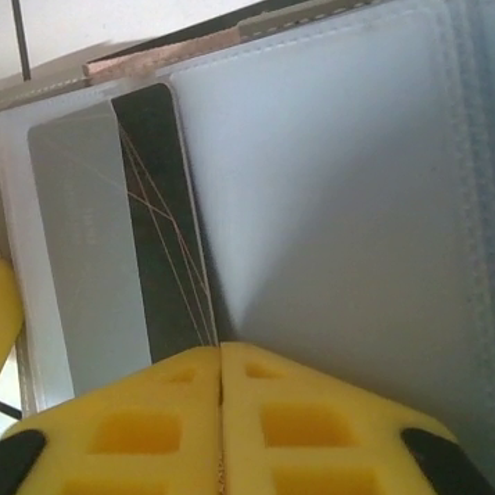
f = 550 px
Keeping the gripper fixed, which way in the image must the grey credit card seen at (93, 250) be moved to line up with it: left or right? right
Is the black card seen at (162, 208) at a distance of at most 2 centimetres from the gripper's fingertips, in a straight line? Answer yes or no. no
